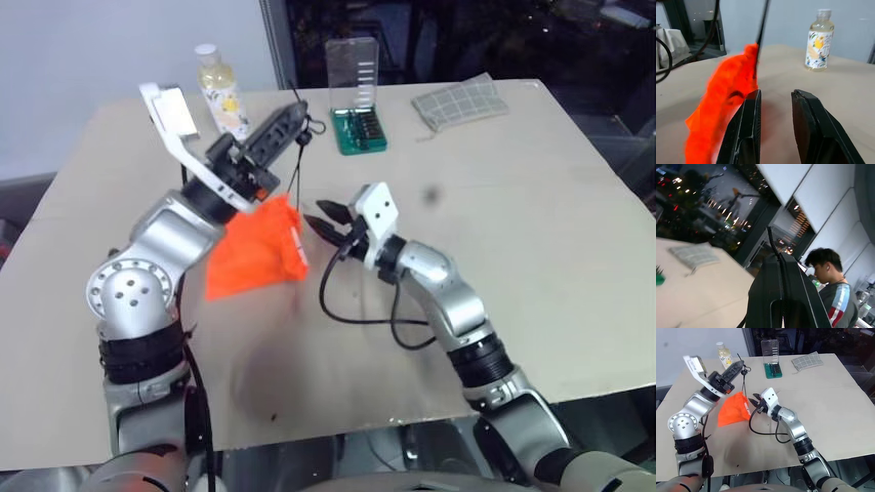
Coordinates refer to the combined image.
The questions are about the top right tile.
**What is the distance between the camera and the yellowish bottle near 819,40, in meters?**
Somewhere near 0.373 m.

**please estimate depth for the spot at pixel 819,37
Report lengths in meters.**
The camera is 0.372 m from the spot at pixel 819,37.

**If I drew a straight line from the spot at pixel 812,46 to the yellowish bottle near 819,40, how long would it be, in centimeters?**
Around 2.7 cm.

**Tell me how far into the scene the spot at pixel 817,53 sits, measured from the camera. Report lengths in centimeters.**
Close to 38.7 cm.

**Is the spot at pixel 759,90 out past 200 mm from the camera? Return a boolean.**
false

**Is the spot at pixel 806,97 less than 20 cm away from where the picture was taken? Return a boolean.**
true

